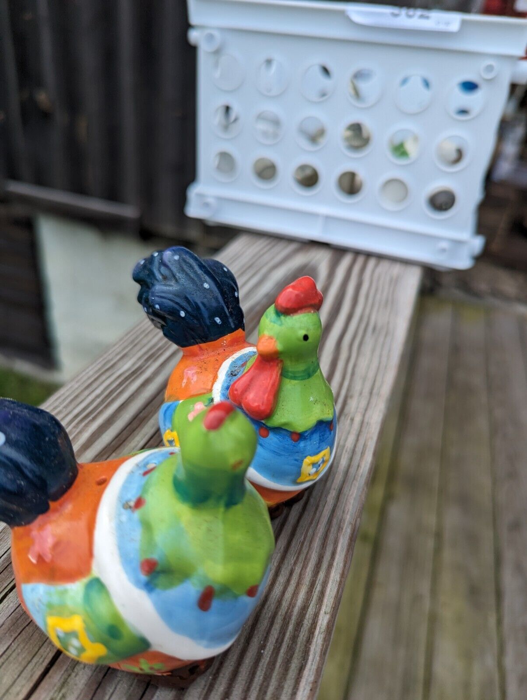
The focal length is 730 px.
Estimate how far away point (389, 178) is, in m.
0.701
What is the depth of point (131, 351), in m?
0.561
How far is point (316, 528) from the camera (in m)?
0.421
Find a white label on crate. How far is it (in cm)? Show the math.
Pixel: (405, 18)
Opposite edges: (346, 12), (460, 22)
Size in pixels = √((460 − 346)² + (22 − 12)²) = 114 px
True size ≈ 9.5 cm
Depth = focal length × true size / size in pixels = 730 × 9.5 / 114 = 60.8 cm
